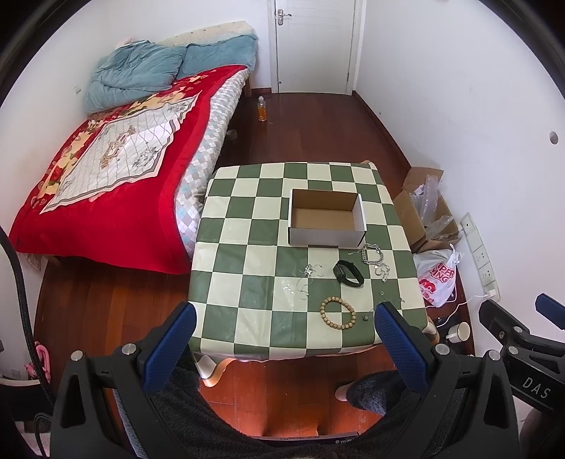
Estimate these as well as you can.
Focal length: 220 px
Point (373, 334) is how far from the camera?
1. 3.8 inches
2. 16.0 inches
3. 7.8 inches
Answer: 2.
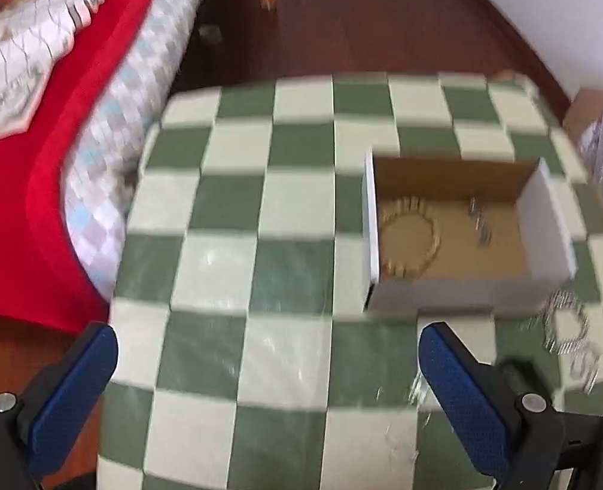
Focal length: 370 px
Point (288, 71) is how far from the camera?
1. 86.1 inches
2. 44.7 inches
3. 166.0 inches
4. 320.1 inches
Answer: 2.
